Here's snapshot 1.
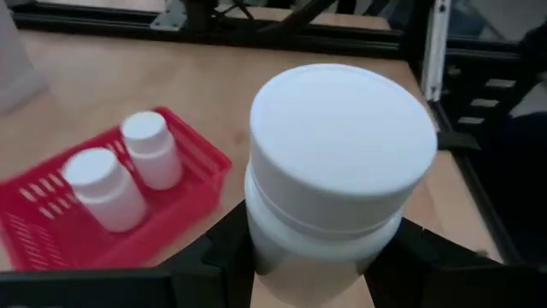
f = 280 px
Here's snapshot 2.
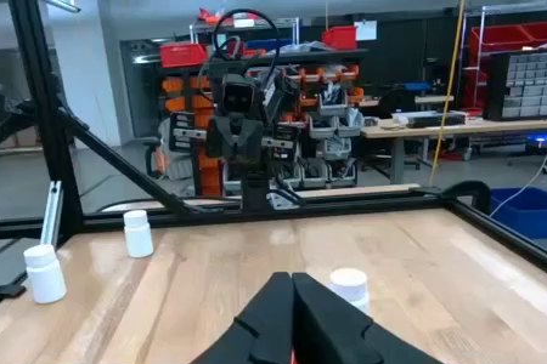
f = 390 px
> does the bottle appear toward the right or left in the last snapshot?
left
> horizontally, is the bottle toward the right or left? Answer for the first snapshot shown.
left
